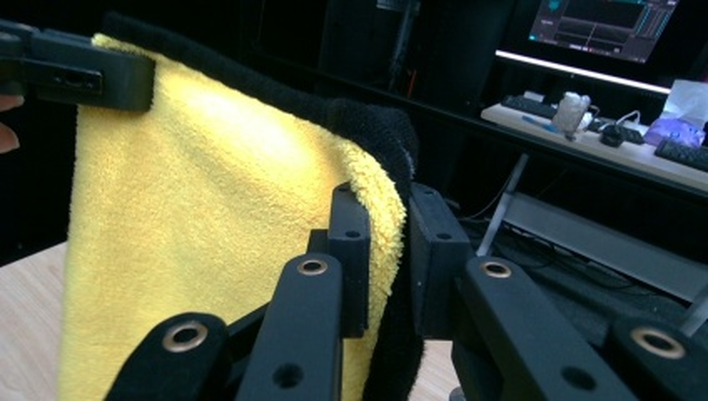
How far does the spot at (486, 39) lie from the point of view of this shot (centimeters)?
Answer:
About 131.1 centimeters.
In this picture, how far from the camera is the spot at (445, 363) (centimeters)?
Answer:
About 42.7 centimeters.
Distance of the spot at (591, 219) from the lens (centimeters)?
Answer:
About 141.9 centimeters.
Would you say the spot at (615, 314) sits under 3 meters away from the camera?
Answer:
Yep.
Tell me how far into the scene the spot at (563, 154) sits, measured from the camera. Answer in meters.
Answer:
About 0.871 meters.
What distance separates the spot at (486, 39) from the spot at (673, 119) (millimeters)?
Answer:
About 637 millimeters.
